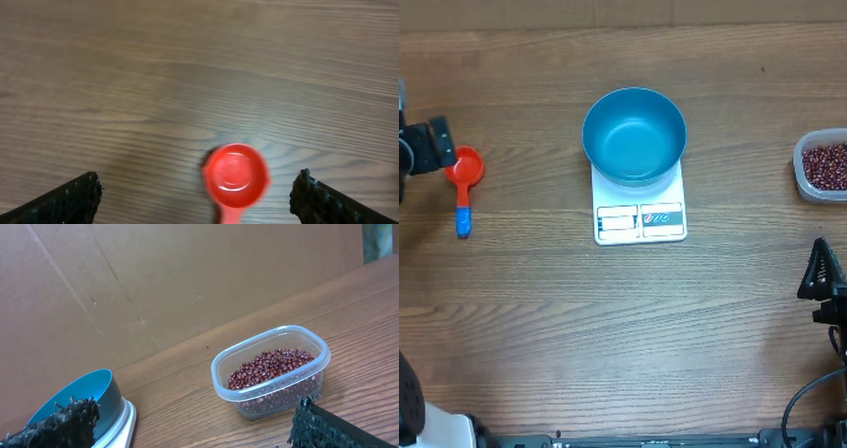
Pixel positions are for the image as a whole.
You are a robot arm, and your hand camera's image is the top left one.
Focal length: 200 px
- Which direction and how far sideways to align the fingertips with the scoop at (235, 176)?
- right by 1.6 inches
